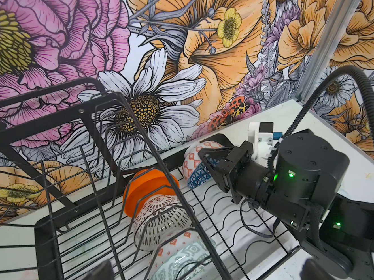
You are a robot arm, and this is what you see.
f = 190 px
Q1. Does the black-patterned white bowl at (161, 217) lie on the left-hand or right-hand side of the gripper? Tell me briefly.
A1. It's left for the black-patterned white bowl at (161, 217).

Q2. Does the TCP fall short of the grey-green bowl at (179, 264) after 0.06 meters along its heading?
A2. yes

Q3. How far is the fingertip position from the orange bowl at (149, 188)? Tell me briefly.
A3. Close to 0.270 meters.

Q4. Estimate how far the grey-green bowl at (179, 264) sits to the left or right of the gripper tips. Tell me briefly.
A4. Roughly 0.041 meters left for the grey-green bowl at (179, 264).

